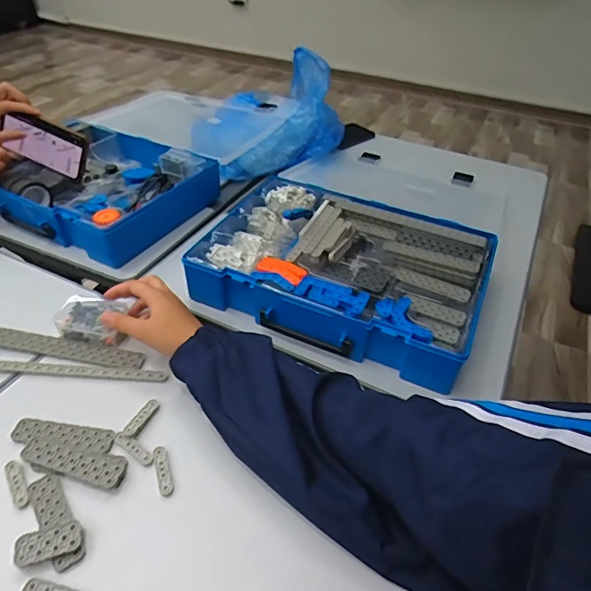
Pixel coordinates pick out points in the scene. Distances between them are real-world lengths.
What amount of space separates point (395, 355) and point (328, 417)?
133 millimetres

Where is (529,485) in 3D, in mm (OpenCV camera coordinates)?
(145, 117, 282)

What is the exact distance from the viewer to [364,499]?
389mm

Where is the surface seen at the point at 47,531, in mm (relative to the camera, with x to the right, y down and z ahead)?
(-207, 196, 381)

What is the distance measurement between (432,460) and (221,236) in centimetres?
40.5

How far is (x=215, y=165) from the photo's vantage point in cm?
76.3

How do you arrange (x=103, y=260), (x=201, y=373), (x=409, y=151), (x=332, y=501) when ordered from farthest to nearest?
(x=409, y=151), (x=103, y=260), (x=201, y=373), (x=332, y=501)

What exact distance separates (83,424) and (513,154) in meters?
2.54

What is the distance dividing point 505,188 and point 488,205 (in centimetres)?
4.7

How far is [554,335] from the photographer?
1430 millimetres

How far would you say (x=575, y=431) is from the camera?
28.1cm

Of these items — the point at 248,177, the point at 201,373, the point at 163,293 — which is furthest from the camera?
the point at 248,177

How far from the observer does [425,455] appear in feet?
1.13

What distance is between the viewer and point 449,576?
14.25 inches

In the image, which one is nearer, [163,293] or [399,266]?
[163,293]

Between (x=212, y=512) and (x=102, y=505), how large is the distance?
0.324 ft

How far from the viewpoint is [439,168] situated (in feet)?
2.98

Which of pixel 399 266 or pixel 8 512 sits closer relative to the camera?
pixel 8 512

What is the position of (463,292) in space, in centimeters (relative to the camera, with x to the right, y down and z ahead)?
(21.1, -0.3, 57.2)

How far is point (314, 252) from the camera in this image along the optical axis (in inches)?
23.82

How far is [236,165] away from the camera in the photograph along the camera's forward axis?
866mm

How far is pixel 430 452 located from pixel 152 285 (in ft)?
1.19
